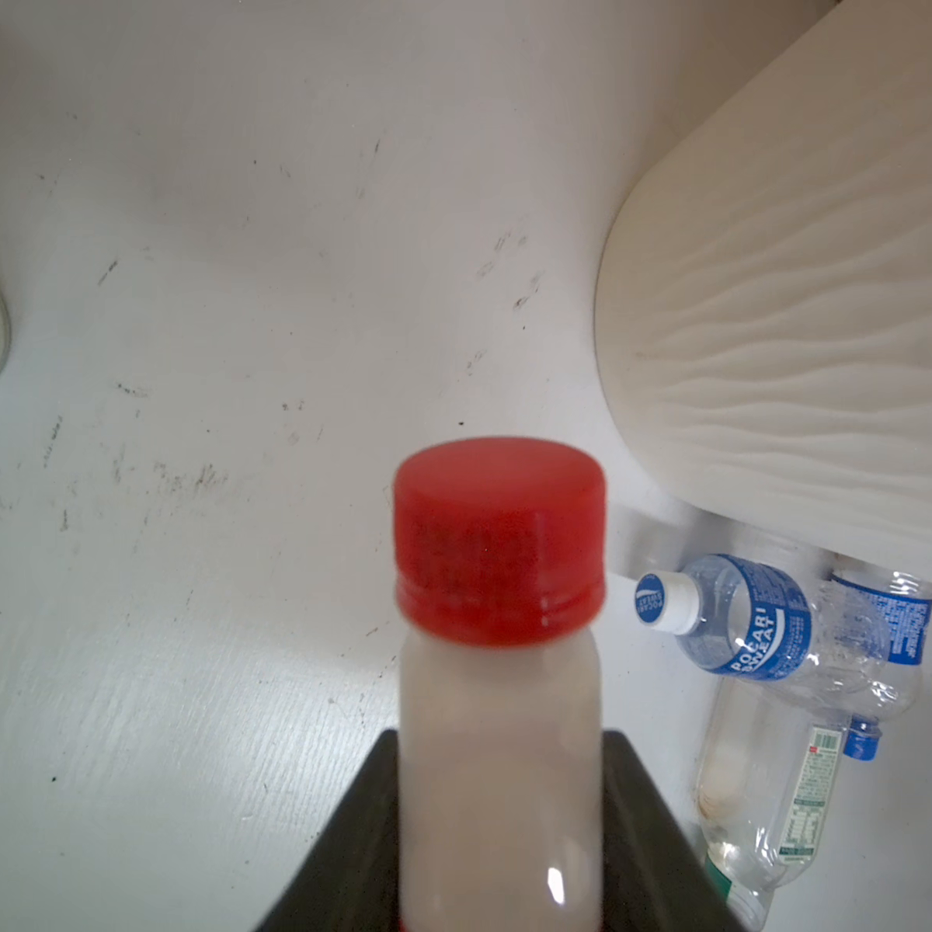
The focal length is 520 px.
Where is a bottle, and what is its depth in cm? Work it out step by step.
Pixel: (750, 629)
Edges: (745, 677), (778, 569)
Apparent span = sqrt((778 - 745)^2 + (677 - 569)^2) = 113 px
True span ≈ 5.8 cm
Depth = focal length * true span / apparent span = 520 * 5.8 / 113 = 26.7 cm
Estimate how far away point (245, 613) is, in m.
0.24
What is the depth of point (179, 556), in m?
0.23
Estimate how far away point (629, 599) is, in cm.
31.5
